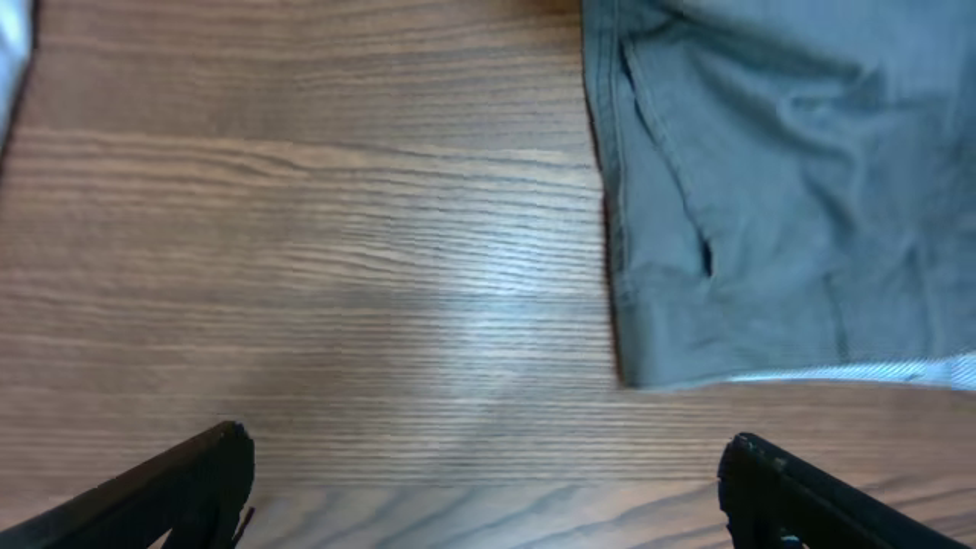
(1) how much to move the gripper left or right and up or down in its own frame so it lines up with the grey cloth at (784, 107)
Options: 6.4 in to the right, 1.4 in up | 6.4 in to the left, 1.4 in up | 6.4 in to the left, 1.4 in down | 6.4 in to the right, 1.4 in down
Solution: 6.4 in to the right, 1.4 in up
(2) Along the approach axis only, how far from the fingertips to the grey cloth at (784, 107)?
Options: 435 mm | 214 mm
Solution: 214 mm
